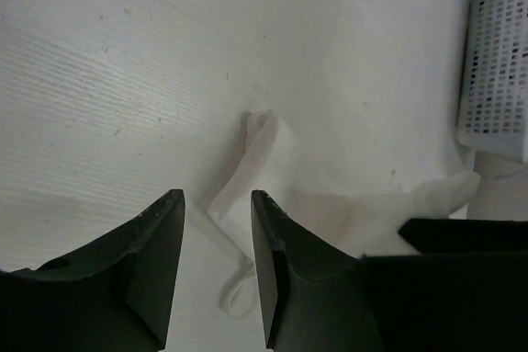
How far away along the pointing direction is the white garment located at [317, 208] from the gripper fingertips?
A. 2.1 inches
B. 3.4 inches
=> B. 3.4 inches
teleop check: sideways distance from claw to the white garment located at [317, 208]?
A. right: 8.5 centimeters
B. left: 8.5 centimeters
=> A. right: 8.5 centimeters
